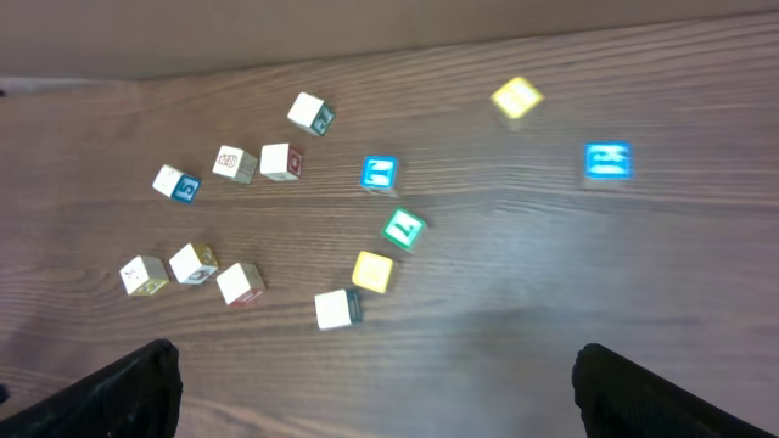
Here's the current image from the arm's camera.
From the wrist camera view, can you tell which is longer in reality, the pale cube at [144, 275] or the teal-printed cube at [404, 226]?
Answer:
the pale cube
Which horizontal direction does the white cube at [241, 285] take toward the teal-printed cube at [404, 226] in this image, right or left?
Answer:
right
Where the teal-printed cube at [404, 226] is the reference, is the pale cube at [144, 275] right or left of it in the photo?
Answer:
left
